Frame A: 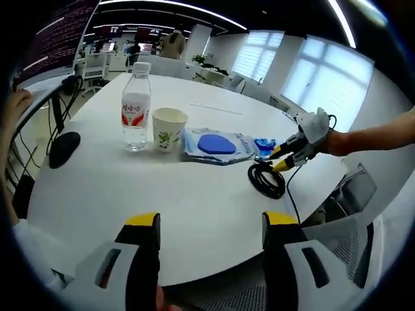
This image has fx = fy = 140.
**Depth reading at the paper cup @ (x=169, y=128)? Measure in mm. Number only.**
240

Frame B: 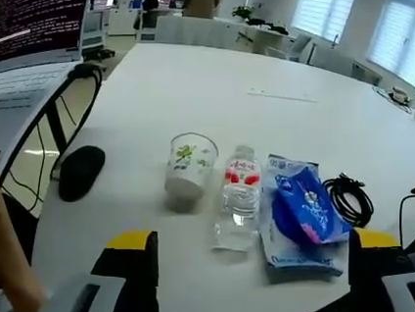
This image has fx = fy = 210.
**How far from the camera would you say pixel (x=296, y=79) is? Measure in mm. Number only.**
831

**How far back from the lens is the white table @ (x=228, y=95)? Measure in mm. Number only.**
569

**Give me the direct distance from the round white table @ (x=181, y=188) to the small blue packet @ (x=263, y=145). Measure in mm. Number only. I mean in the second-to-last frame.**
312

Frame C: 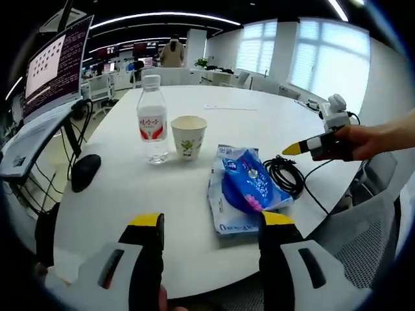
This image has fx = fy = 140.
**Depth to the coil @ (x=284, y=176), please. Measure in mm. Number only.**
260

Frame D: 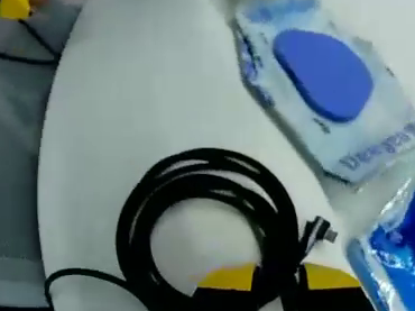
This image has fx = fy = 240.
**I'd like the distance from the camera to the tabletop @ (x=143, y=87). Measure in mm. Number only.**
200

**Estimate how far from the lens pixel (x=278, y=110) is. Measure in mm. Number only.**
157

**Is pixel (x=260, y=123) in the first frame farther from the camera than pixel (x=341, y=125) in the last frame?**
yep

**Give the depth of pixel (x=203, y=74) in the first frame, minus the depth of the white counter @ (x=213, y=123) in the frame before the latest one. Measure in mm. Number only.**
3042

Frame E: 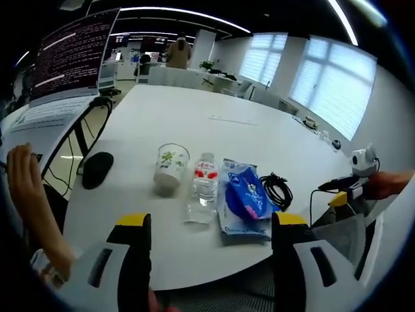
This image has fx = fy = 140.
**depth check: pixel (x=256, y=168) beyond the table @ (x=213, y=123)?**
nope

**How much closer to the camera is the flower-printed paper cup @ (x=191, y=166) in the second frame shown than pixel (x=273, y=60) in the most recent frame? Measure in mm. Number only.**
2444

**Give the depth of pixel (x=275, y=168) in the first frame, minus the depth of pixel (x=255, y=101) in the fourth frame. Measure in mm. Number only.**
160

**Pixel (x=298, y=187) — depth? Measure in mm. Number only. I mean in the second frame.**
288

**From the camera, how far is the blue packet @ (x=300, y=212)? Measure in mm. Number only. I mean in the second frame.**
251

